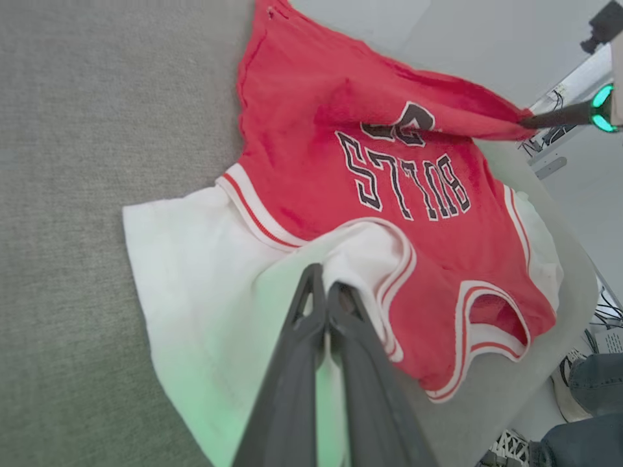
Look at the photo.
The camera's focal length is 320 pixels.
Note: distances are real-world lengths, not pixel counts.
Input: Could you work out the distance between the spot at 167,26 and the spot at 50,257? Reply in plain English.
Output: ~17.7 centimeters
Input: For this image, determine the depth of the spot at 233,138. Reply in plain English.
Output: About 19.9 centimeters from the camera.
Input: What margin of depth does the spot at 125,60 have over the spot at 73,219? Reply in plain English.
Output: Just about 4.9 centimeters.
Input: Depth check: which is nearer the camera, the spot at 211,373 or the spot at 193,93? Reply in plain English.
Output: The spot at 211,373 is nearer.
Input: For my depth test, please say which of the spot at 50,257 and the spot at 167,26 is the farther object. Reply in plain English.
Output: The spot at 167,26 sits farther back.
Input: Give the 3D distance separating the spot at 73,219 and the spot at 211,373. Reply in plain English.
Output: 8.8 centimeters or so.
